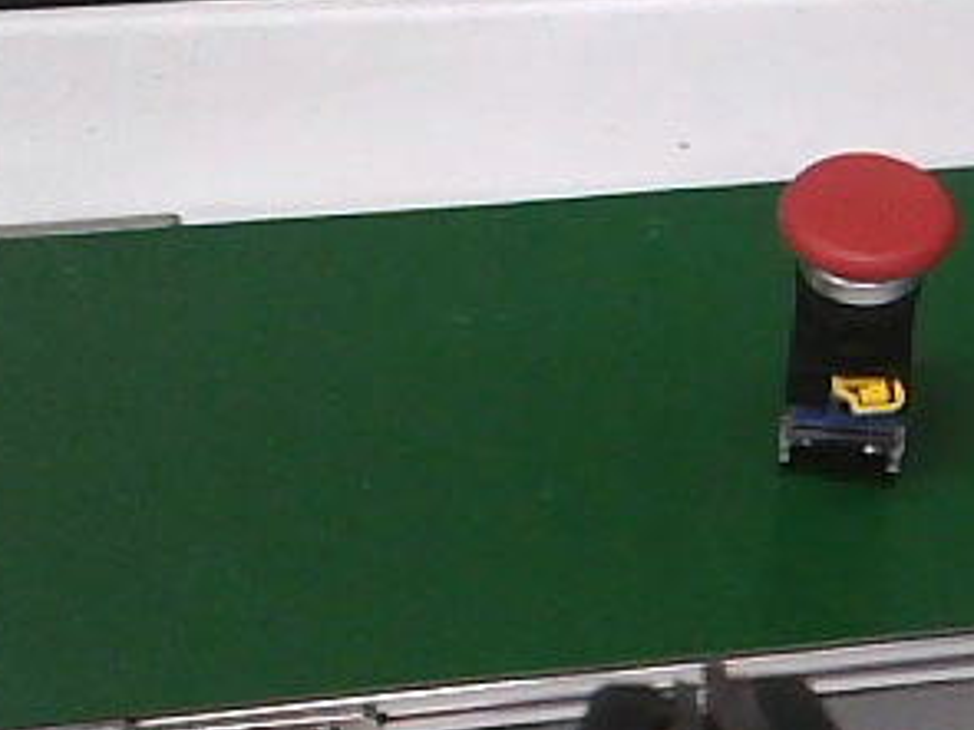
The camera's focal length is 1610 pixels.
If this photo were rotated 180 degrees, would the red button at pixel (863, 216) end up right of centre?
Options: yes | no
Answer: no
Does the red button at pixel (863, 216) lie within pixel columns width / 2 to width?
Options: no | yes
Answer: yes
